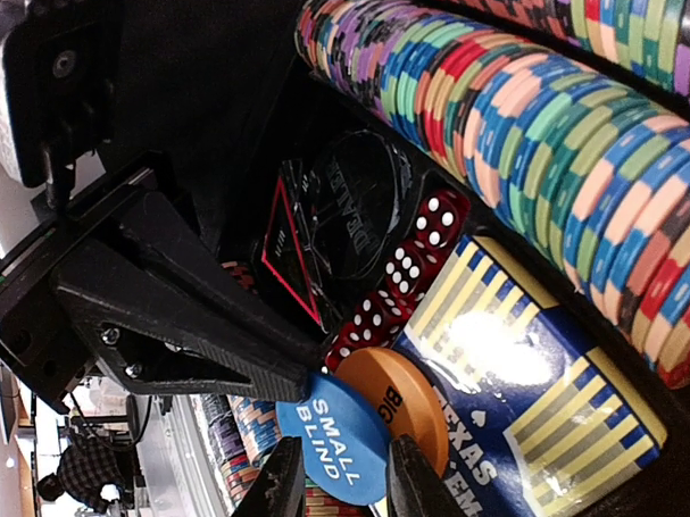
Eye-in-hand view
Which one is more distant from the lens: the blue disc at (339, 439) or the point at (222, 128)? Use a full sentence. Comparing how far the blue disc at (339, 439) and the point at (222, 128) are from the camera, the farther is the point at (222, 128).
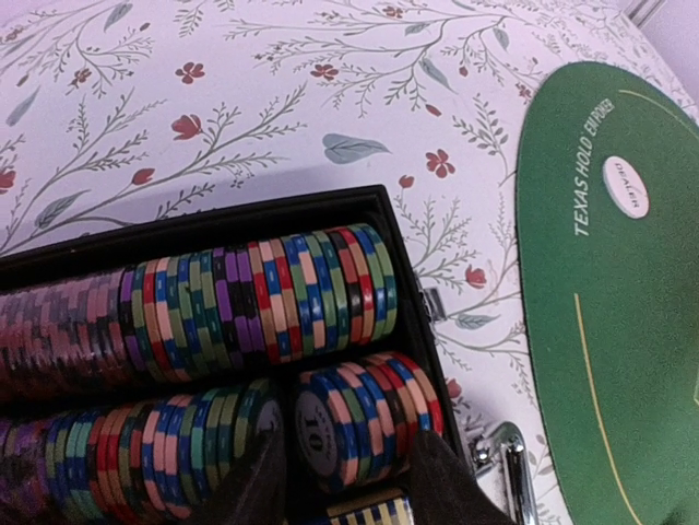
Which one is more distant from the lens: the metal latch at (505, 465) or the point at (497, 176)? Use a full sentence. Comparing how far the metal latch at (505, 465) and the point at (497, 176) are from the camera, the farther is the point at (497, 176).
